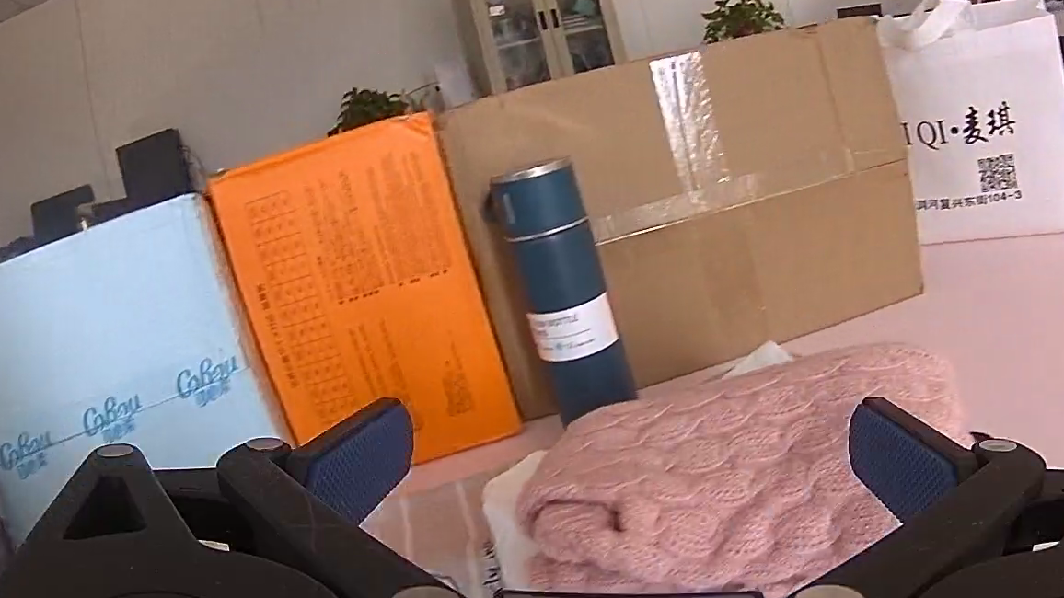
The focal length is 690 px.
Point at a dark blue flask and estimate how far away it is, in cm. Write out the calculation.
Location: (566, 291)
Opposite edges: (522, 302), (604, 278)
Size in the image = √((604 − 522)² + (302 − 278)²) = 85 px
Real size ≈ 6.3 cm
Depth = focal length × real size / size in the image = 690 × 6.3 / 85 = 51.1 cm
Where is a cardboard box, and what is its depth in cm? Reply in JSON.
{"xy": [741, 199], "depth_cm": 59.5}
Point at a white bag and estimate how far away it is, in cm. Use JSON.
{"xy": [980, 125], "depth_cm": 66.1}
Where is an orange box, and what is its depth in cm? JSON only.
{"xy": [373, 272], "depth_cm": 53.0}
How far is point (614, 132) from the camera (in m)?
0.57
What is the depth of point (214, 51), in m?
3.41
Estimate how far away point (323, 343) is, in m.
0.53
